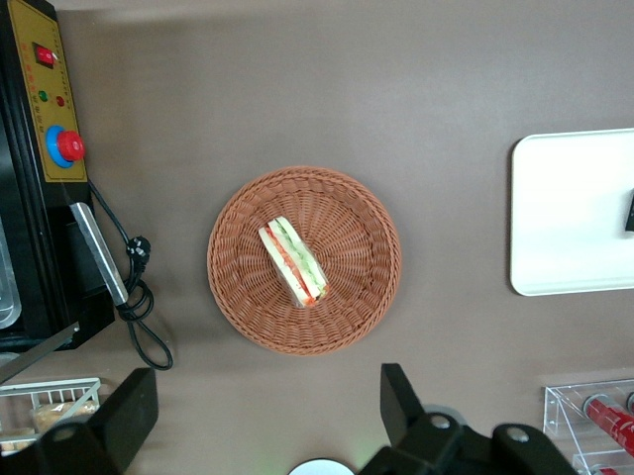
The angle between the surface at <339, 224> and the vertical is 84 degrees.
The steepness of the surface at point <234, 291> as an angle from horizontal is 51 degrees.
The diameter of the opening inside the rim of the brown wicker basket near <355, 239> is 10.9 in.
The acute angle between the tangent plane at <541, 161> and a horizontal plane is 0 degrees.
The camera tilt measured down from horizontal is 81 degrees.
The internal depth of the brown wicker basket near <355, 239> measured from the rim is 1.7 in.
